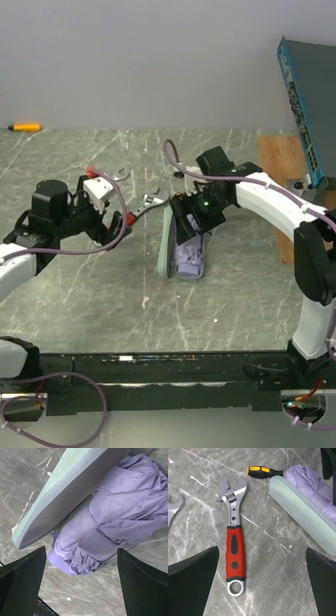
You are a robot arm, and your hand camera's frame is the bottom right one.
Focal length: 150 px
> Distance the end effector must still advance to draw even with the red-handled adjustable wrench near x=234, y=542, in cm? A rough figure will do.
9 cm
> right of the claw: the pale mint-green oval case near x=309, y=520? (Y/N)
Y
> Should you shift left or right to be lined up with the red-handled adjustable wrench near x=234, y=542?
left
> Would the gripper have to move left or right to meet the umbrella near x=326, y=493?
right
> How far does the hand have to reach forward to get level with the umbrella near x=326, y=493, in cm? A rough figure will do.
15 cm
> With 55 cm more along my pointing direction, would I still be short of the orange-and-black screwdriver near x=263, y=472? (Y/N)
N
